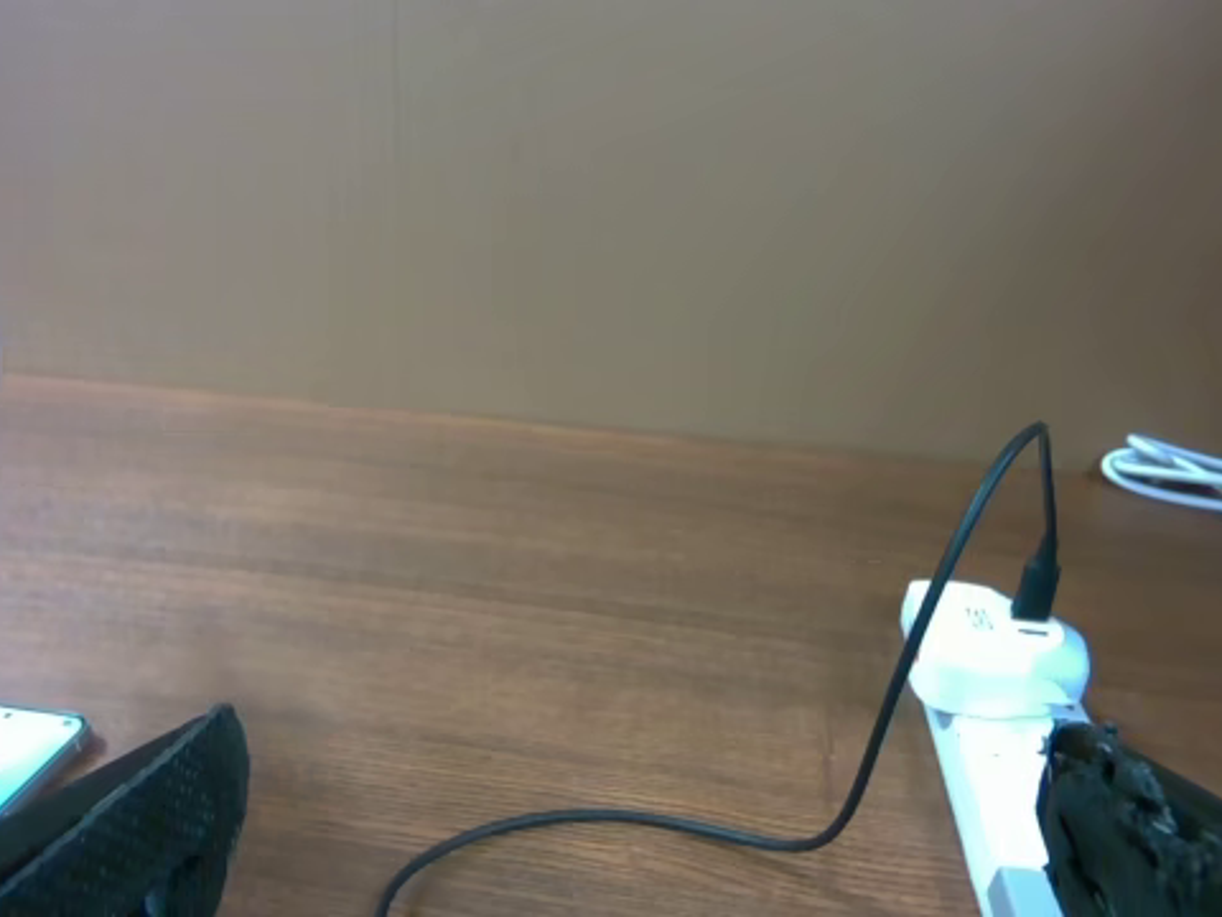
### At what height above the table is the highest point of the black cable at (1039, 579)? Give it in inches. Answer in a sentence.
Measured up from the table, the highest point of the black cable at (1039, 579) is at 3.4 inches.

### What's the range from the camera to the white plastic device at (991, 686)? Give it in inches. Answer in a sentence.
The camera is separated from the white plastic device at (991, 686) by 13.1 inches.

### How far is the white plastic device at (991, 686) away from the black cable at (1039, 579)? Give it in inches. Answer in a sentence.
The white plastic device at (991, 686) and the black cable at (1039, 579) sit about 2.0 inches from each other.

